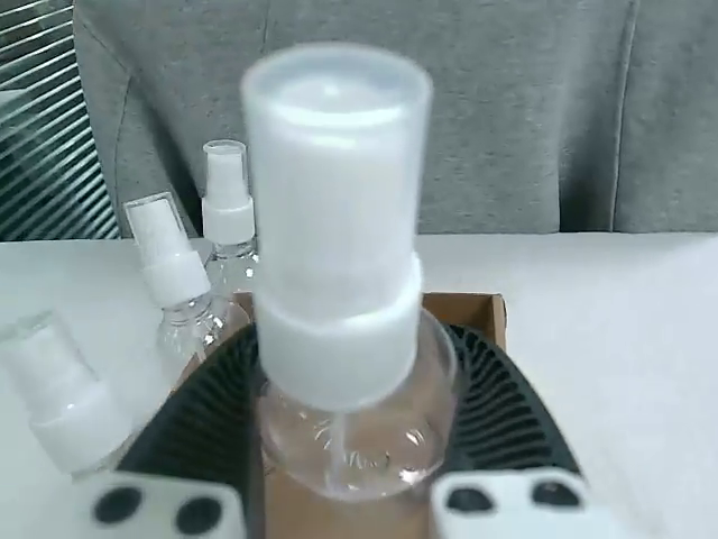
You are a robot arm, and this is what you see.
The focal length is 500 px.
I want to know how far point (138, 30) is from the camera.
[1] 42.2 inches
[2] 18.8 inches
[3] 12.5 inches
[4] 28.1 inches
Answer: 3
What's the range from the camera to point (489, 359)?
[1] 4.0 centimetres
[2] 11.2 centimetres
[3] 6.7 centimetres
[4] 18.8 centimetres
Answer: 2
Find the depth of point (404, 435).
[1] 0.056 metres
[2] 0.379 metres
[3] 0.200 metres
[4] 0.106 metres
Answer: 4
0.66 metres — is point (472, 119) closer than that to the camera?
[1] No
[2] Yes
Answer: 2
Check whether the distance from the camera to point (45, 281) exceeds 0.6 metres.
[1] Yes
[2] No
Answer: 2
